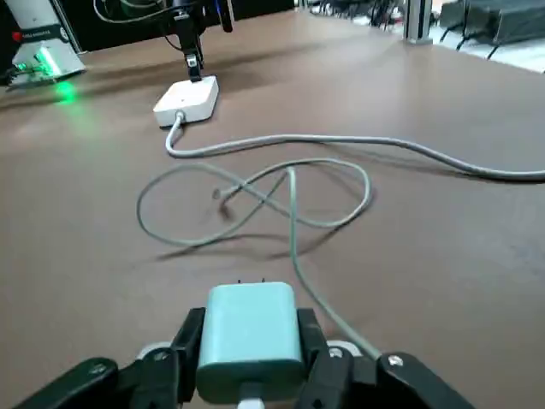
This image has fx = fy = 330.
As for the spot at pixel (429, 290) and the spot at pixel (279, 106), the farther away is the spot at pixel (279, 106).
From the camera's viewpoint, the closer of the spot at pixel (239, 137) and the spot at pixel (319, 235) is the spot at pixel (319, 235).
Along the camera's viewing axis, the spot at pixel (285, 26) is 125.5 centimetres out.
The spot at pixel (498, 239) has a depth from the camera of 22.8 centimetres.
